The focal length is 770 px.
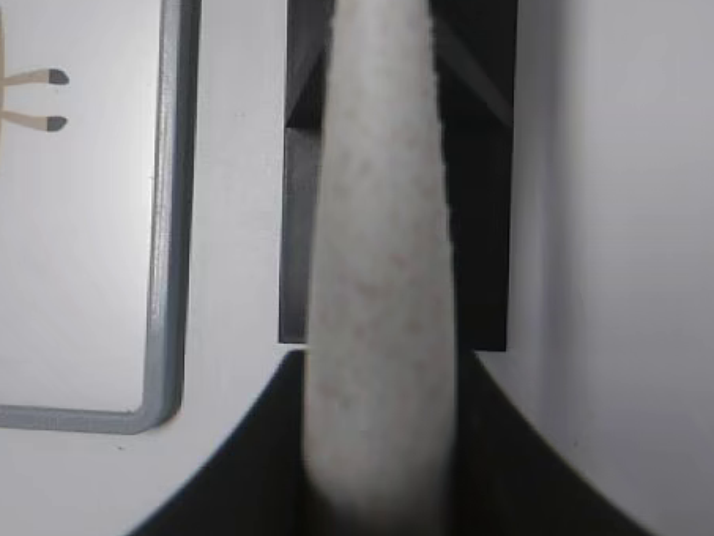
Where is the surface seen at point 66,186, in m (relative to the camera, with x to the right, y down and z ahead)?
(-0.098, -0.028, 0.267)

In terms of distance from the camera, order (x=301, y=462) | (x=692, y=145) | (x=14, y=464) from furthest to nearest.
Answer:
(x=14, y=464) > (x=692, y=145) > (x=301, y=462)

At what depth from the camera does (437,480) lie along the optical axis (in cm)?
8.3

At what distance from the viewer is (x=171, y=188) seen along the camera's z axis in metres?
0.27

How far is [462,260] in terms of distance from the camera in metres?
0.26

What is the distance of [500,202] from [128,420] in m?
0.15

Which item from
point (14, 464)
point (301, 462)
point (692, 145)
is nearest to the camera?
point (301, 462)

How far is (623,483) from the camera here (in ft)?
0.86

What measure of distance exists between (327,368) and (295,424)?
0.02 meters

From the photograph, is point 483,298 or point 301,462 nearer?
point 301,462

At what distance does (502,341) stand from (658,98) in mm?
97

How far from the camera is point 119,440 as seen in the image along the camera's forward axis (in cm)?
27.7

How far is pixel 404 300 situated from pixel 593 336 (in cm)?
19.7

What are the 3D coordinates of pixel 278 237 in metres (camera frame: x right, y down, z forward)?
(-0.027, -0.011, 0.269)

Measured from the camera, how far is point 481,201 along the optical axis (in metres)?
0.26

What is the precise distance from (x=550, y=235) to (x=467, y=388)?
169 mm

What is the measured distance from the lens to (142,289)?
0.27m

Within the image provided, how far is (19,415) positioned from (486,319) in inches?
6.41

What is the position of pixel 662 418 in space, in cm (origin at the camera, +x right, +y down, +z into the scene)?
(10.4, 5.1, 26.0)

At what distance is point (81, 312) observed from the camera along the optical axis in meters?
0.27

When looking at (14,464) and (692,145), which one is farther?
(14,464)

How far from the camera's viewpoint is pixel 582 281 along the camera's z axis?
260mm

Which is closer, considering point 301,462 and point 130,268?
point 301,462
